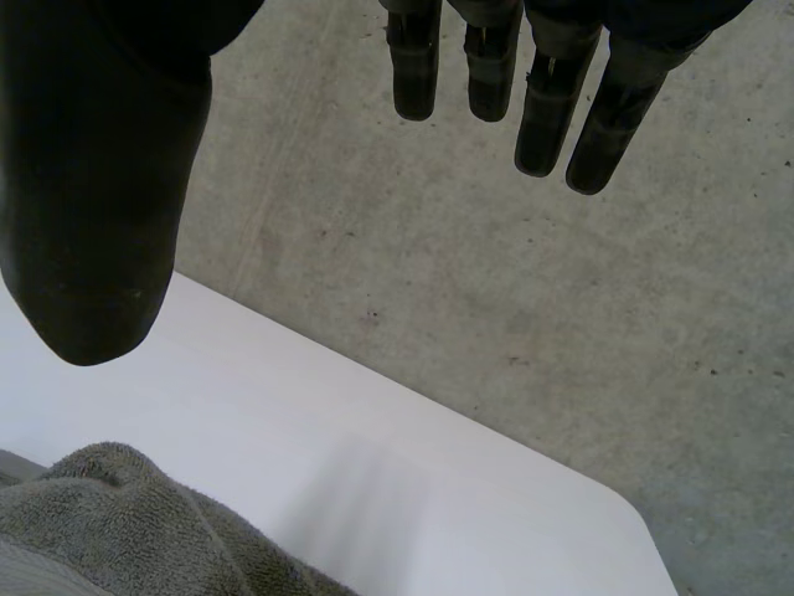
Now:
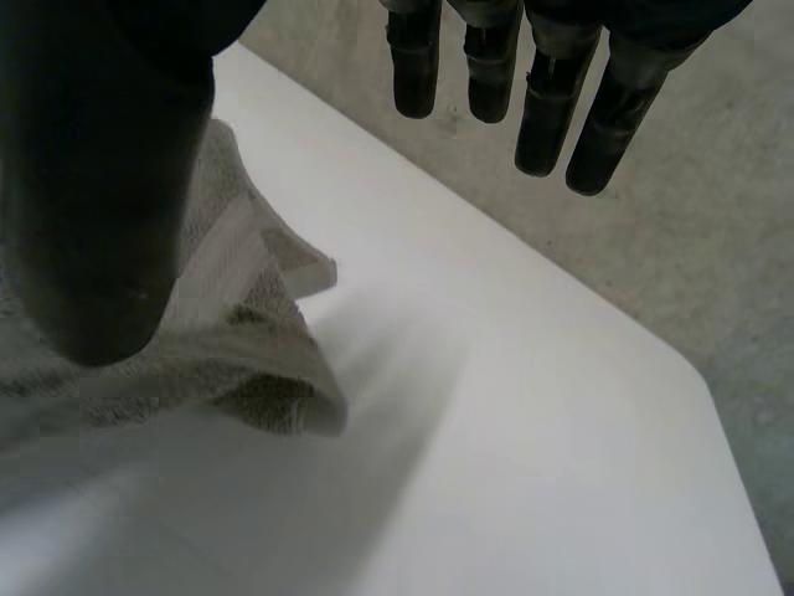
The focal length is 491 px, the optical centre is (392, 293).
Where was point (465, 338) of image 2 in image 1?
[418, 553]
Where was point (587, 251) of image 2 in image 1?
[512, 411]
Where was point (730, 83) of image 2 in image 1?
[589, 267]
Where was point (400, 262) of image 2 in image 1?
[347, 483]
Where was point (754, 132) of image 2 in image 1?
[618, 300]
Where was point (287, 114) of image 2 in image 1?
[223, 340]
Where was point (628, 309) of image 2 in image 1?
[559, 457]
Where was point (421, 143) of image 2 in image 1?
[348, 337]
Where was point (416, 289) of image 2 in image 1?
[366, 511]
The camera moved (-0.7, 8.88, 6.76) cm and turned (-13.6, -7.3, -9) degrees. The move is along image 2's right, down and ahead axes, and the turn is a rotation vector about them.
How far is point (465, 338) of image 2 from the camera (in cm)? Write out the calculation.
Match in image 1: (418, 553)
Lens distortion: small
Corrected for the turn = (418, 553) rotated by (13.6, 7.3, 9) degrees = (447, 426)
Parallax in y = 426 - 338 = 88 px
Pixels from centre = 426 - 293 = 133 px
Depth = (focal length * move down - pixels from centre * move ahead) / parallax = (491 * 8.88 - 133 * 6.76) / 88 = (4360.08 - 899.08) / 88 = 3461 / 88 = 39.3 cm
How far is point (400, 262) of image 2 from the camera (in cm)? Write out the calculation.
Match in image 1: (347, 483)
Lens distortion: small
Corrected for the turn = (347, 483) rotated by (13.6, 7.3, 9) degrees = (392, 354)
Parallax in y = 354 - 262 = 92 px
Pixels from centre = 354 - 293 = 61 px
Depth = (focal length * move down - pixels from centre * move ahead) / parallax = (491 * 8.88 - 61 * 6.76) / 92 = (4360.08 - 412.36) / 92 = 3947.72 / 92 = 42.9 cm
